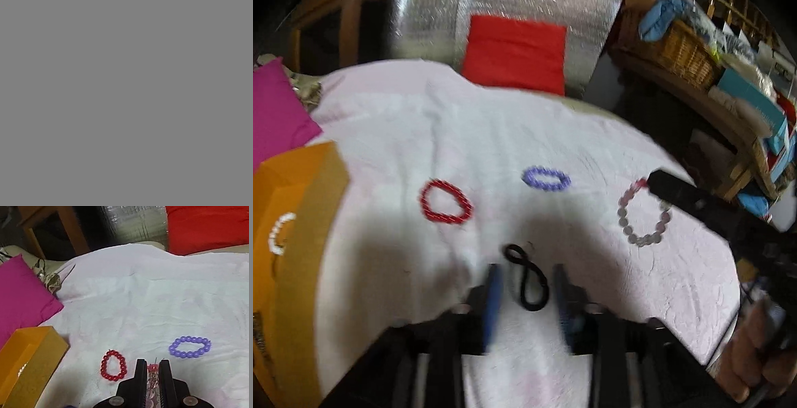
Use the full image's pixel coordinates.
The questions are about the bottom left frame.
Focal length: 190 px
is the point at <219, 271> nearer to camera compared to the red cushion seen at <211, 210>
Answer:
yes
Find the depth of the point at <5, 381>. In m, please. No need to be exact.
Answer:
0.41m
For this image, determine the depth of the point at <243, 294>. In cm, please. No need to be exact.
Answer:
31cm
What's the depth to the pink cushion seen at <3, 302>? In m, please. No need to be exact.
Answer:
0.59m
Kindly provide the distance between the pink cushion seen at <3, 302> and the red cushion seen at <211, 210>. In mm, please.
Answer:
892mm
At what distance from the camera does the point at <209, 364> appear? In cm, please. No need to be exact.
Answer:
23cm
